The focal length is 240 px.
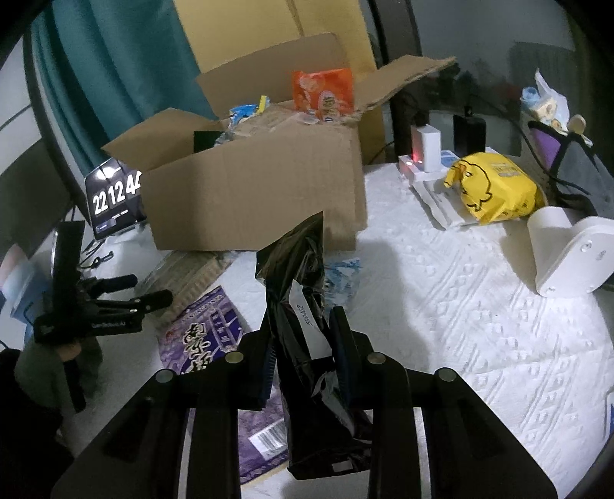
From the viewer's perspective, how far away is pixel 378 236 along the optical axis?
24.6cm

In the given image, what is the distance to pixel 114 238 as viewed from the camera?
1.380 feet

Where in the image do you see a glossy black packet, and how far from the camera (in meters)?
[303,307], 0.103 meters

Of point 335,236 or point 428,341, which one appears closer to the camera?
point 428,341

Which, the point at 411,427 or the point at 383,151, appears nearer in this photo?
the point at 411,427

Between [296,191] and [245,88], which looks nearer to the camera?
[296,191]

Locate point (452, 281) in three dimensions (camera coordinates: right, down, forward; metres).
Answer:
(0.132, 0.028, 0.180)

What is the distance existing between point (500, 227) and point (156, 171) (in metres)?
0.407

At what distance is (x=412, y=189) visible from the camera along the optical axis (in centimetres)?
29.4

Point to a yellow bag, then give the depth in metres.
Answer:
[495, 188], 0.158 metres

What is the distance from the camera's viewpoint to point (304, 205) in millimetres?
207

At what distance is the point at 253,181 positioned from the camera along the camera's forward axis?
20.7 centimetres

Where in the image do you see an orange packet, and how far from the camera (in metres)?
(324,90), 0.306 metres

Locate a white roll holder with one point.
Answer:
(568,253)

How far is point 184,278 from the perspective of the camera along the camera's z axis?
244 millimetres

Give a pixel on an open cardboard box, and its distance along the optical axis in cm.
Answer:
(253, 196), 21.4 cm

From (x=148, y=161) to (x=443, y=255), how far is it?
15.20 inches

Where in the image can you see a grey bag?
(576, 169)

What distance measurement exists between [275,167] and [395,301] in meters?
0.155

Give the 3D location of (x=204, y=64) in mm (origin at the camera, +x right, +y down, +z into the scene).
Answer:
(-182, -339, 301)

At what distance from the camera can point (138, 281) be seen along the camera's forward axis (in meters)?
0.291

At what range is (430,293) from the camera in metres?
0.180

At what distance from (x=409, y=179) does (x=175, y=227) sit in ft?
1.040
